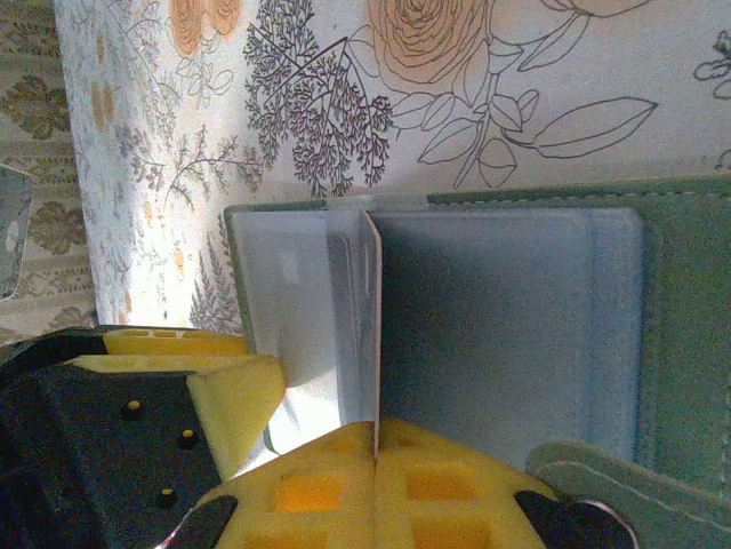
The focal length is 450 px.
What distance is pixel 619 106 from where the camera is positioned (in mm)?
72

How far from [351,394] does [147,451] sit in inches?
2.34

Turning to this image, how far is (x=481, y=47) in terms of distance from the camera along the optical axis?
89 millimetres

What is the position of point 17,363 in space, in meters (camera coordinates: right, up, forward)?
(-0.115, -0.029, 0.145)

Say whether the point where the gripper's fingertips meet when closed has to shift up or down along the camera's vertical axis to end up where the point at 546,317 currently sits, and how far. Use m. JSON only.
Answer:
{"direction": "up", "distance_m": 0.028}

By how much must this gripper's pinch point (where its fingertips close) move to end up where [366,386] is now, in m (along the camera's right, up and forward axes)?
(-0.002, 0.004, 0.034)

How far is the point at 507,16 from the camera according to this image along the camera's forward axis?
8.4 centimetres

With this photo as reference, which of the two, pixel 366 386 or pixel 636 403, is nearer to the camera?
pixel 636 403

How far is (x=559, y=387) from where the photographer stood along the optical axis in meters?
0.082

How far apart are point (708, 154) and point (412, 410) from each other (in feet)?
0.266

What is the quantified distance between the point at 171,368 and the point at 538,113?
0.120 meters

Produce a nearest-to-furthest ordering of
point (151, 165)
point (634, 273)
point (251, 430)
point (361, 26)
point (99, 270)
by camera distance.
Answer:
point (634, 273)
point (361, 26)
point (251, 430)
point (151, 165)
point (99, 270)

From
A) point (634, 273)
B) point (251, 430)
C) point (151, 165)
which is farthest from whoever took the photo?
point (151, 165)

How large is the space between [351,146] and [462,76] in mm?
41

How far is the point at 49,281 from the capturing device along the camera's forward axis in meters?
0.568

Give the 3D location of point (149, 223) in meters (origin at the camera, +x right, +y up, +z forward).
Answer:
(-0.149, 0.034, 0.300)

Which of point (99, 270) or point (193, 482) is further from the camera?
point (99, 270)

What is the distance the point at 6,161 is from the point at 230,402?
548 mm

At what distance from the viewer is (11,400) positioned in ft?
0.376

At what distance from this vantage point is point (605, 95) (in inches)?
2.90

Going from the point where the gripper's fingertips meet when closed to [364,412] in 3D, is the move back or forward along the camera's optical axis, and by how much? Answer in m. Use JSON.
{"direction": "forward", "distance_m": 0.036}

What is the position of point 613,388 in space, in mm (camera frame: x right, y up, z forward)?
(42, -19, 75)

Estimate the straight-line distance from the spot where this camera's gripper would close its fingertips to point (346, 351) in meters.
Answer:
0.041

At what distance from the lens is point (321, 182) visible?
0.139m

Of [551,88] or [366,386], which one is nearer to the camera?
[551,88]

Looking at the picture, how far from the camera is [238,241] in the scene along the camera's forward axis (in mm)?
161

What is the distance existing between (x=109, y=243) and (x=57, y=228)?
0.205 m
